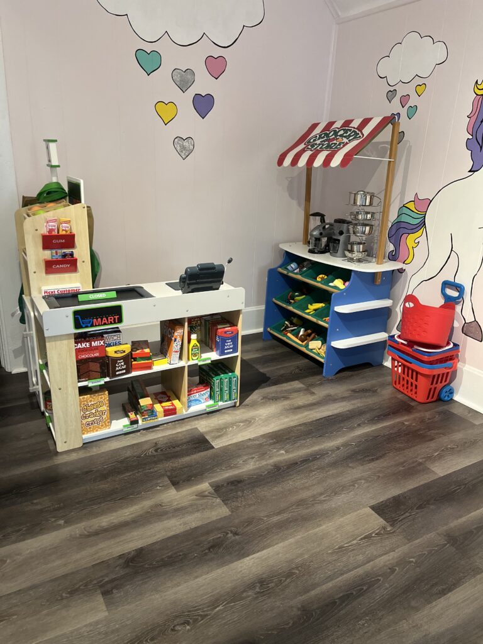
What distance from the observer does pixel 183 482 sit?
2320mm

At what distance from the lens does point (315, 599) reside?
1.74 meters

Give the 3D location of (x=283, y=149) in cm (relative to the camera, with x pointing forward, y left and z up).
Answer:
(394, -34, 140)

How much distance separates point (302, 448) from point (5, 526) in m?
1.44

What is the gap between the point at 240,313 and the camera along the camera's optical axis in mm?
2869

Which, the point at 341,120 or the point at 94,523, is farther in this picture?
the point at 341,120

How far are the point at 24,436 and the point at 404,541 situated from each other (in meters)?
1.95

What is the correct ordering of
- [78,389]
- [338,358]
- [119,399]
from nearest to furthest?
1. [78,389]
2. [119,399]
3. [338,358]

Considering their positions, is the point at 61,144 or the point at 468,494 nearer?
the point at 468,494

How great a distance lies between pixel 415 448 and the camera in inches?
105

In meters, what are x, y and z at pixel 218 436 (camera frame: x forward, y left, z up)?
(2.70, 0.13, -0.64)

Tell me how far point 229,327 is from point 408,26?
236 cm

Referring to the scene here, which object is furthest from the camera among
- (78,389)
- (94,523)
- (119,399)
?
(119,399)

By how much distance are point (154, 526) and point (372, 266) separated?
2.20 meters

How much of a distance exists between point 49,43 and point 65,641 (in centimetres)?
305

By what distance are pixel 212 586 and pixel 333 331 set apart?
198 centimetres

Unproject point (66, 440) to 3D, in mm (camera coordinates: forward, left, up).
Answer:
(2502, 899, -609)

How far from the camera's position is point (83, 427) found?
256 centimetres

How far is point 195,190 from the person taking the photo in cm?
365

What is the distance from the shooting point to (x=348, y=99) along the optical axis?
3.83 m

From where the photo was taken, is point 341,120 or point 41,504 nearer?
point 41,504

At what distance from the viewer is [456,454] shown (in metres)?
2.62

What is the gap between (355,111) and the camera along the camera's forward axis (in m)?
3.78
